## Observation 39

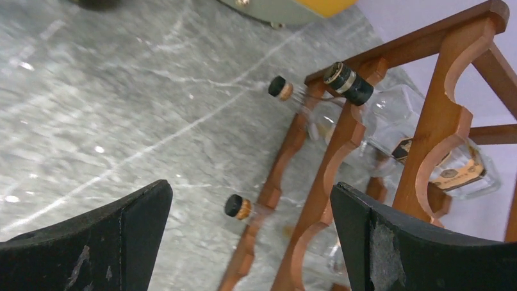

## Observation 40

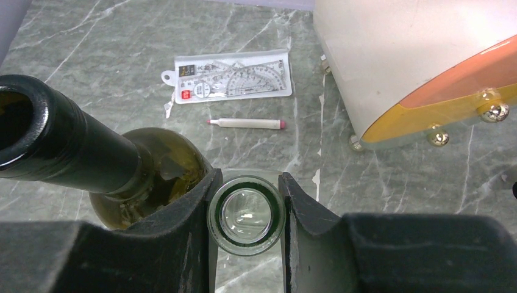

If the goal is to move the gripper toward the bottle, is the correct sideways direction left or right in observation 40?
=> left
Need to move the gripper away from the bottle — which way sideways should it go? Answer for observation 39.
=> left
